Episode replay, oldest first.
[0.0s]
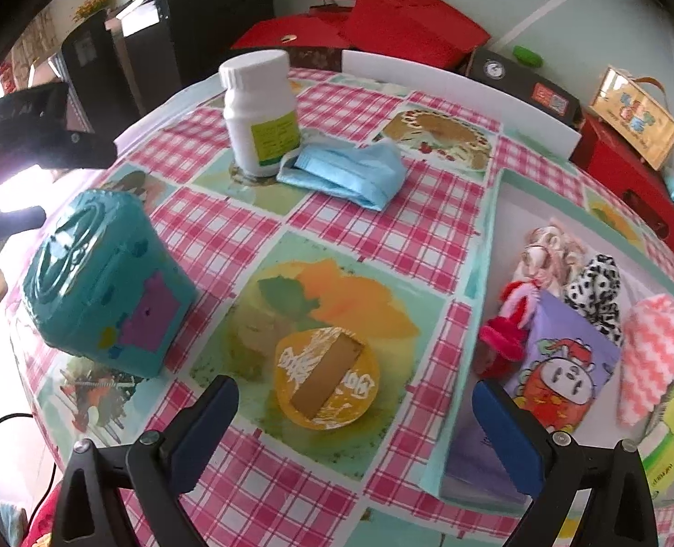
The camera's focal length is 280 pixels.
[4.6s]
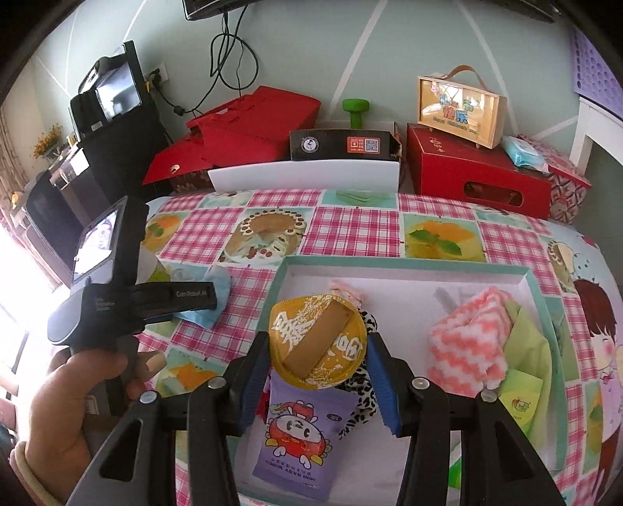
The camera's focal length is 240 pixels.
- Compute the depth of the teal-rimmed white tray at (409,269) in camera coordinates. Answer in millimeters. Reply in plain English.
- The range from the camera to the teal-rimmed white tray at (409,269) is 233 millimeters.
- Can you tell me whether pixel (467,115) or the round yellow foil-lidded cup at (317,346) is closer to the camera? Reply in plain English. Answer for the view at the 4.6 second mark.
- In the depth comparison of pixel (467,115) and the round yellow foil-lidded cup at (317,346), the closer one is the round yellow foil-lidded cup at (317,346).
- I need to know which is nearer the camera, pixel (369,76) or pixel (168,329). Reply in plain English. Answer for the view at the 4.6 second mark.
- Of pixel (369,76) and pixel (168,329), the camera is closer to pixel (168,329).
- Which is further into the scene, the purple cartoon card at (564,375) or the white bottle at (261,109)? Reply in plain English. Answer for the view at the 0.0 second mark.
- Seen from the camera, of the purple cartoon card at (564,375) and the white bottle at (261,109) the further one is the white bottle.
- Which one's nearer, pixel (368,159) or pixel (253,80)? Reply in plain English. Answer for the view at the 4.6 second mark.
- Of pixel (253,80) and pixel (368,159), the one nearer the lens is pixel (368,159).
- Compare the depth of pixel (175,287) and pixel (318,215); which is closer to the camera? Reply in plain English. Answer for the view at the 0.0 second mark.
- Checking pixel (175,287) against pixel (318,215), the one with less depth is pixel (175,287).
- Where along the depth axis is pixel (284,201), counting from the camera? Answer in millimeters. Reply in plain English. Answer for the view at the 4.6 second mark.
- The camera depth at pixel (284,201) is 375 millimeters.
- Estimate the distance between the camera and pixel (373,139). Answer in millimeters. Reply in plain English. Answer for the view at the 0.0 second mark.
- The distance from the camera to pixel (373,139) comes out to 257 millimeters.
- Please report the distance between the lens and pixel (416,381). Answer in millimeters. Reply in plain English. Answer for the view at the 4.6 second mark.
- The camera depth at pixel (416,381) is 73 millimeters.
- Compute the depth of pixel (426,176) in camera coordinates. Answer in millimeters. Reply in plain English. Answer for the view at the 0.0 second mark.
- The distance between the lens and pixel (426,176) is 225 millimeters.
